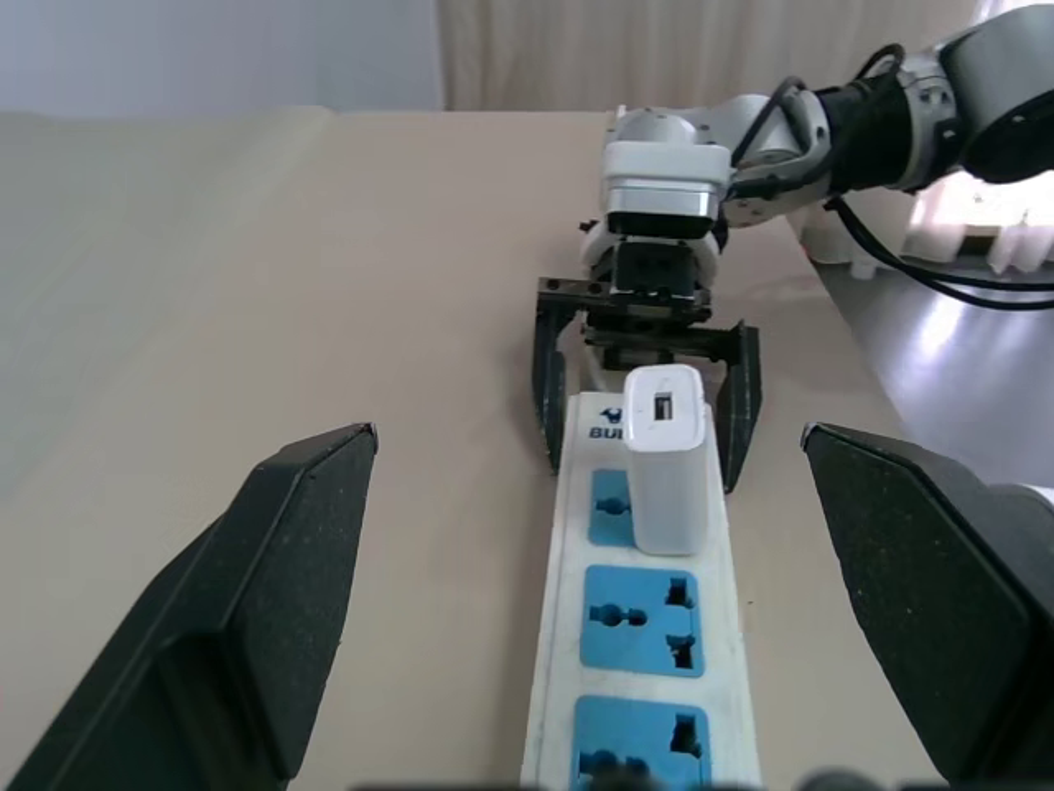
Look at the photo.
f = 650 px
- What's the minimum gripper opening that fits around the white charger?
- 0.8 inches
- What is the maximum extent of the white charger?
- 2.2 inches
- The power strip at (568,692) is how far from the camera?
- 6.7 inches
